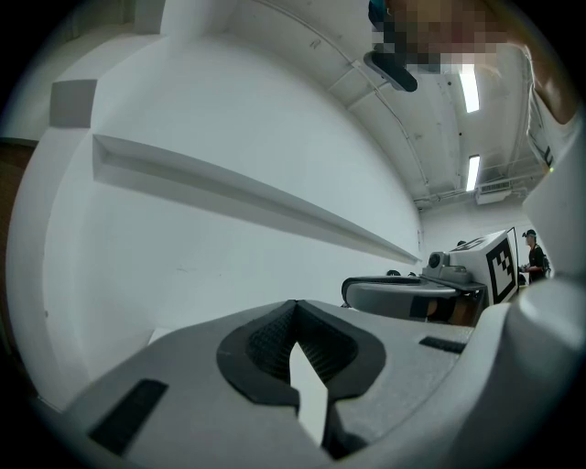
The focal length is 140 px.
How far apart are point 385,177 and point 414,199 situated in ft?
8.399

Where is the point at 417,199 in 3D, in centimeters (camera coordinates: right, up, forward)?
(366.2, 100.4, 321.4)

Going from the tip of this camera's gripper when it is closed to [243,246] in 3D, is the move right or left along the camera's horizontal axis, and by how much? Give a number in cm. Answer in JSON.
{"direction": "left", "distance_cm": 27.7}

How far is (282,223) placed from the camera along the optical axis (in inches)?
34.09

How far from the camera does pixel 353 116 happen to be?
1.571 metres

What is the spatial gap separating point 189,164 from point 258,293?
73.7 cm

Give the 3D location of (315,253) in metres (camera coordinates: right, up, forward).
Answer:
(0.156, -0.146, 0.988)

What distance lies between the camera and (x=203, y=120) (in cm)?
49.1

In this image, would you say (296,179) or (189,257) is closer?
(189,257)

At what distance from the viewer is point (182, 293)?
0.502 m

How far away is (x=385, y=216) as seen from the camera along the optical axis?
1.518m

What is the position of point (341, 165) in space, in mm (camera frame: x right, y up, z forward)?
(405, 585, 1087)

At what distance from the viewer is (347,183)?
3.592ft

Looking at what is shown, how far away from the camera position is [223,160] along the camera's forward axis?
1.782ft

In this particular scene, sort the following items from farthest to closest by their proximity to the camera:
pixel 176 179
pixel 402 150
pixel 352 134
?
1. pixel 402 150
2. pixel 352 134
3. pixel 176 179

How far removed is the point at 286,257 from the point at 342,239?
24.12 inches

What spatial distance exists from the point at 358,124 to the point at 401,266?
256.2 cm

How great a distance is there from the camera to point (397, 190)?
86.11 inches

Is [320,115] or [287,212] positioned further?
[320,115]

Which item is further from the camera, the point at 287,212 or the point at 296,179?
the point at 287,212

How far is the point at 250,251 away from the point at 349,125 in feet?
6.077

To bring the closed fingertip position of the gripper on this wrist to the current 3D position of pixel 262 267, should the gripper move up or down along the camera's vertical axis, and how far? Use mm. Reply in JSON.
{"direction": "down", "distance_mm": 141}

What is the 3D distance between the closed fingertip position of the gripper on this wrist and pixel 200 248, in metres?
0.653

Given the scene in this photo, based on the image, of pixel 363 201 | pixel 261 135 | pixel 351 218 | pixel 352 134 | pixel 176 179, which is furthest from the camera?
pixel 352 134

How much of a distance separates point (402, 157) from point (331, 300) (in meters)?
2.915

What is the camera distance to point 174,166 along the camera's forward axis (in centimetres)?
51.4

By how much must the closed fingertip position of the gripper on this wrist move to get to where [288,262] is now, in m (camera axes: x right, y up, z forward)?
(-0.040, -0.130, 0.740)
